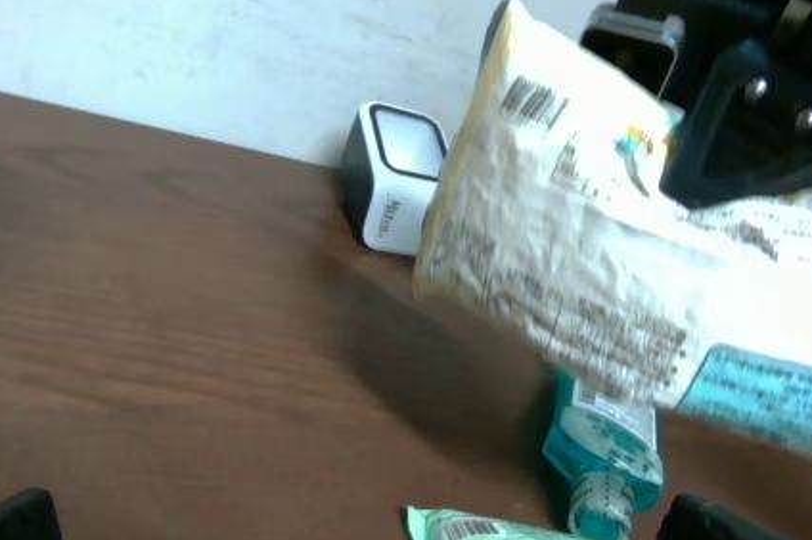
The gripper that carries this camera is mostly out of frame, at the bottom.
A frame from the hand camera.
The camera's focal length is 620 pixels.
Question: Give me the side offset to the white barcode scanner at column 395, row 152, measured from the fingertips.
Answer: 32 mm to the right

Question: How far to go forward till I'm level with the white barcode scanner at column 395, row 152?
Answer: 442 mm

